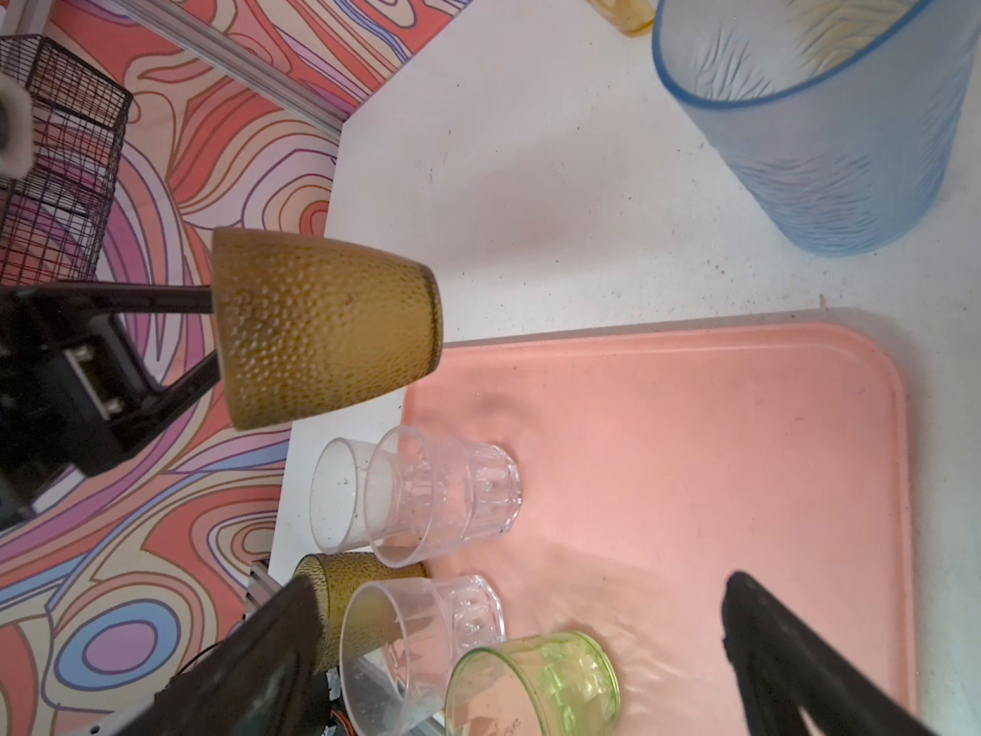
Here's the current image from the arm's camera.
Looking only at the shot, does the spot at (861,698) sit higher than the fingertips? no
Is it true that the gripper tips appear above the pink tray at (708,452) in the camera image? no
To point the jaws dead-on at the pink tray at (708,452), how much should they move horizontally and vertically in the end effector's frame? 11.2 centimetres to the right, 6.5 centimetres down
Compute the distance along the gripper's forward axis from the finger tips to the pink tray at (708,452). 12.6 centimetres
